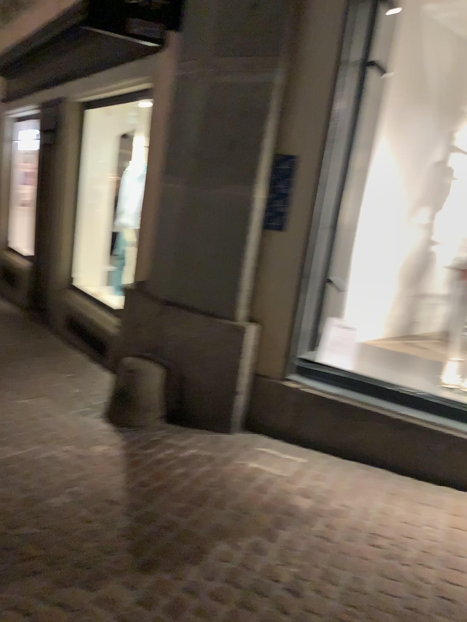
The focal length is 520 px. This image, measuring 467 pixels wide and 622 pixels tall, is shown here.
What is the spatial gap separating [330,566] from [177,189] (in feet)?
7.51

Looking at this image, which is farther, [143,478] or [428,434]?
[428,434]

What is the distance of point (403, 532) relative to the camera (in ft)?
7.70

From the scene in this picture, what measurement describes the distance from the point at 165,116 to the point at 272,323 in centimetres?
149

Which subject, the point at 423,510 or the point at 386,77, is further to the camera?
the point at 386,77

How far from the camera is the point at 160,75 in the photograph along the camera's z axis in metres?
3.36

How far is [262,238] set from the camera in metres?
3.17

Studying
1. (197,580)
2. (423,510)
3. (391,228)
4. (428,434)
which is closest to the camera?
(197,580)

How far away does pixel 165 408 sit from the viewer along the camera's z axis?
3352 mm

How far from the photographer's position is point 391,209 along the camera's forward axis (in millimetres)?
4523

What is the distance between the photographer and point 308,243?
3137 mm

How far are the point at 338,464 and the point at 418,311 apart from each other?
2.04 m

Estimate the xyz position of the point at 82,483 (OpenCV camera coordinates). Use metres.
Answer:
(-0.74, 0.88, 2.53)

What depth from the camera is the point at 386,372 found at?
3307 mm

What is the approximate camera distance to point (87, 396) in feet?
12.0

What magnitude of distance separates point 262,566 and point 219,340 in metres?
1.56

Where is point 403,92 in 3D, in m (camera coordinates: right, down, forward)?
(1.36, -1.69, 4.10)

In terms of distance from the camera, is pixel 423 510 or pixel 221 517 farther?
pixel 423 510

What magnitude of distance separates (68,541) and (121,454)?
0.79 m

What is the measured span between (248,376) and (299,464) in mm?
643

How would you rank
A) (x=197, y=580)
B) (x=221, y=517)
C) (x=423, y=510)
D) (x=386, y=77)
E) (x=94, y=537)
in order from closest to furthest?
(x=197, y=580) < (x=94, y=537) < (x=221, y=517) < (x=423, y=510) < (x=386, y=77)

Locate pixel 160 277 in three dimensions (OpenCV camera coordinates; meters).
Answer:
(-0.48, -0.18, 3.43)

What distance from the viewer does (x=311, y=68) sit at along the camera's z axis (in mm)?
2979
